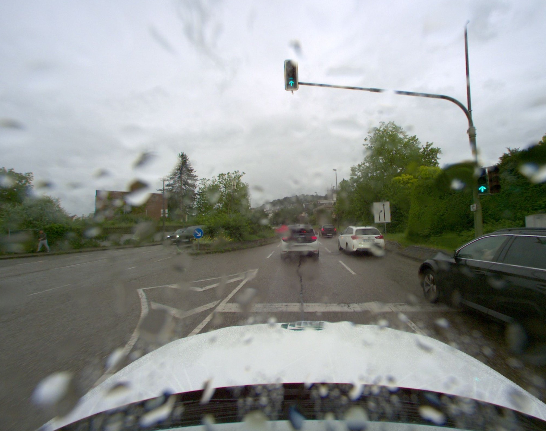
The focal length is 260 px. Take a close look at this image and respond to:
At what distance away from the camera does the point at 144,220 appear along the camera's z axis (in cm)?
3402

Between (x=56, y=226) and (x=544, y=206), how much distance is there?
96.5 feet

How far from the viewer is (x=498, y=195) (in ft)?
29.7

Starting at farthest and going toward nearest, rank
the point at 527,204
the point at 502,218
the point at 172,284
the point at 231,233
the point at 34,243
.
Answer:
1. the point at 34,243
2. the point at 231,233
3. the point at 502,218
4. the point at 527,204
5. the point at 172,284

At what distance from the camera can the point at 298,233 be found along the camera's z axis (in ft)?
37.2

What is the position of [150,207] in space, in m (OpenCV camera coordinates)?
(-26.45, -1.58, 60.69)

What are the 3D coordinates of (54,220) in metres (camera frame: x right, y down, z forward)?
(-17.50, 0.47, 23.19)

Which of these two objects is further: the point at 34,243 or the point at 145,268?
the point at 34,243

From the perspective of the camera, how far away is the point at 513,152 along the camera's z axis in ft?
30.0

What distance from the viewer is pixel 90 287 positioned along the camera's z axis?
7182mm

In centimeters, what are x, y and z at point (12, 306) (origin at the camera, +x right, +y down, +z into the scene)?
(-520, 181, 582)

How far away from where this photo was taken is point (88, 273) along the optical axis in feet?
31.5

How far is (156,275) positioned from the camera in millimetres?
8584

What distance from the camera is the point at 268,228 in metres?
27.5

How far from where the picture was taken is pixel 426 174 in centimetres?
2768

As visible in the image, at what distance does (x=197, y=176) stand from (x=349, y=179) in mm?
40216

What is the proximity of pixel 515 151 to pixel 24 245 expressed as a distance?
30.5 m

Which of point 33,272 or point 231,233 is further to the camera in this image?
point 231,233

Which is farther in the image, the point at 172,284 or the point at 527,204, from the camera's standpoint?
the point at 527,204

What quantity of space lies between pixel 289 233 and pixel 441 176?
842 centimetres

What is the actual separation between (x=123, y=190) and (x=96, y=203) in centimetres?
547

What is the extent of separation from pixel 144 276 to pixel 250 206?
66.5m

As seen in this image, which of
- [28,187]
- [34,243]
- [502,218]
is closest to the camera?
[502,218]
